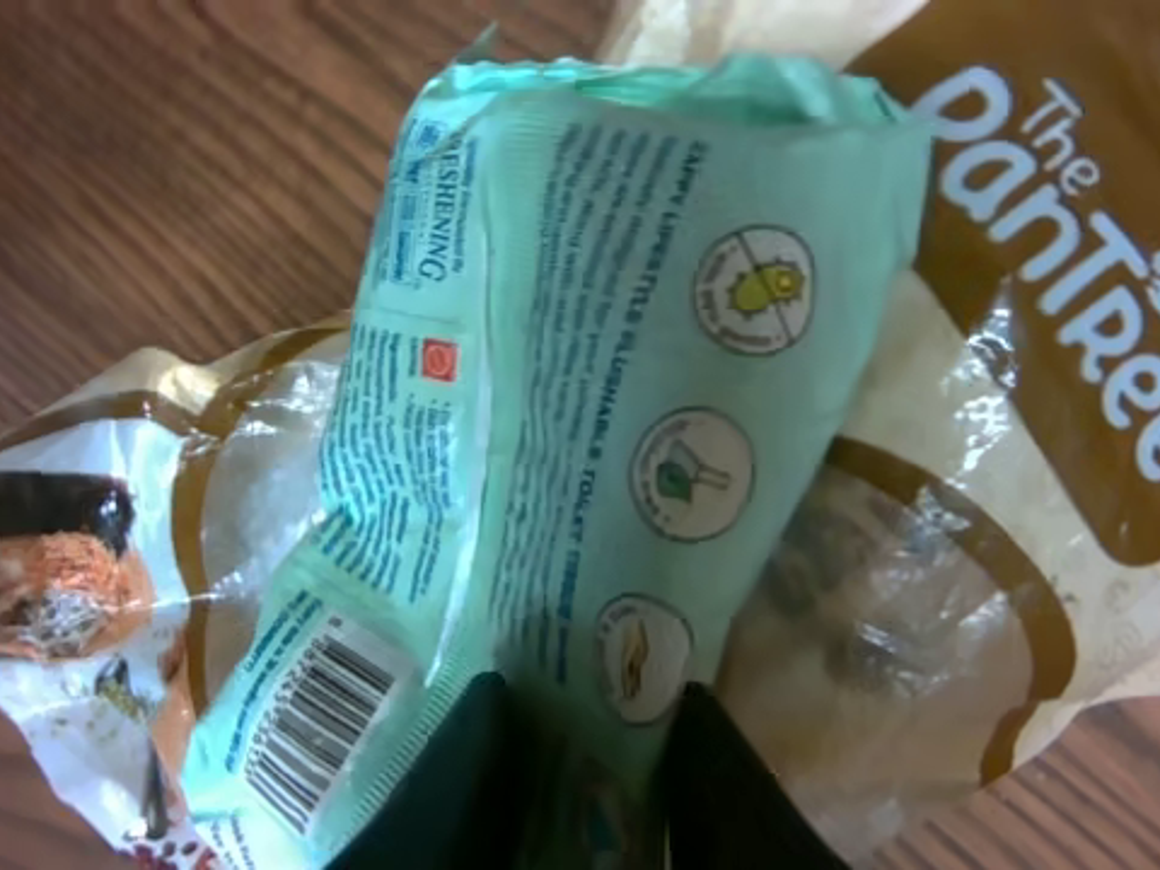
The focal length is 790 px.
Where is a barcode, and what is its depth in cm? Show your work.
Location: (339, 680)
Edges: (266, 802), (367, 634)
Span in the image = √((367 − 266)² + (802 − 634)²) = 196 px
Physical span ≈ 2.7 cm
Distance from the camera = focal length × physical span / span in the image = 790 × 2.7 / 196 = 10.9 cm
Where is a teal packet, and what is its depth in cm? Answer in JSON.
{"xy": [646, 228], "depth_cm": 8.3}
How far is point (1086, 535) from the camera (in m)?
0.09
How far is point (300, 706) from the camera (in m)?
0.11
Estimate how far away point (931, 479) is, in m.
0.09
